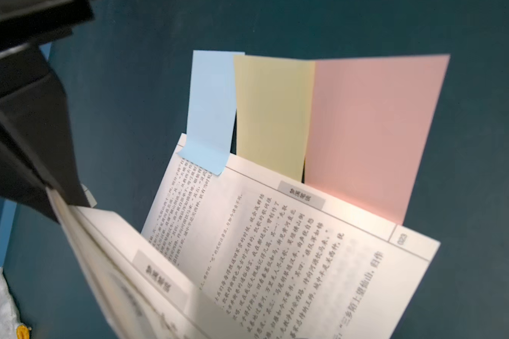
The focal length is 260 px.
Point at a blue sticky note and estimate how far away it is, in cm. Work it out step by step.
Pixel: (210, 111)
Opposite edges: (204, 151), (218, 51)
Size in the image = sqrt((218 - 204)**2 + (151 - 51)**2) = 101 px
True size ~ 7.9 cm
Depth = focal length * true size / size in the image = 260 * 7.9 / 101 = 20.3 cm
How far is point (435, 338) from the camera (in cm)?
10.9
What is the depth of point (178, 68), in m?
0.237
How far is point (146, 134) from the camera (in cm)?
25.0
